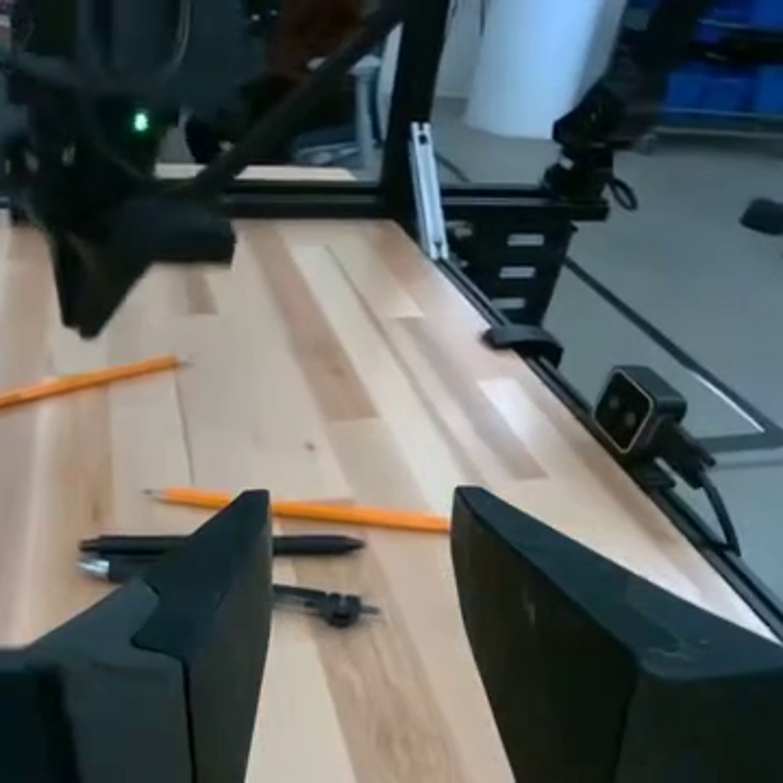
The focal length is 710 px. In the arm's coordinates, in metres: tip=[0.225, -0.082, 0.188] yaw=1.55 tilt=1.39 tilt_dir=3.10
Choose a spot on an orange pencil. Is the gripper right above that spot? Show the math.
Orange pencil: at (70, 383)
Spot straight below the gripper: below the picture
Gap right in the picture: about -0.149 m
Gap up in the picture: about 0.327 m
Picture right, in the arm's axes = (cos(yaw), sin(yaw)) = (cos(1.55), sin(1.55)) = (0.021, 1.000)
Picture up, in the arm's axes = (-sin(yaw), cos(yaw)) = (-1.000, 0.021)
Move = gap right * picture right + gap up * picture up = -0.149 * (0.021, 1.000) + 0.327 * (-1.000, 0.021) = (-0.330, -0.142) m
Goal = tip + move = (0.225, -0.082) + (-0.330, -0.142) = (-0.105, -0.224) m
Distance to move = sqrt((-0.330)^2 + (-0.142)^2) = 0.359 m
Lined up (within 0.02 m)? 0.359 >= 0.02, so no
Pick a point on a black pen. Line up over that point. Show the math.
Black pen: at (109, 544)
Spot straight below the gripper: below the picture
Gap right in the picture: about -0.089 m
Gap up in the picture: about 0.182 m
Picture right, in the arm's axes = (cos(yaw), sin(yaw)) = (cos(1.55), sin(1.55)) = (0.021, 1.000)
Picture up, in the arm's axes = (-sin(yaw), cos(yaw)) = (-1.000, 0.021)
Move = gap right * picture right + gap up * picture up = -0.089 * (0.021, 1.000) + 0.182 * (-1.000, 0.021) = (-0.184, -0.085) m
Goal = tip + move = (0.225, -0.082) + (-0.184, -0.085) = (0.041, -0.167) m
Distance to move = sqrt((-0.184)^2 + (-0.085)^2) = 0.203 m
Lined up to begin with (within 0.02 m)? 0.203 >= 0.02, so no
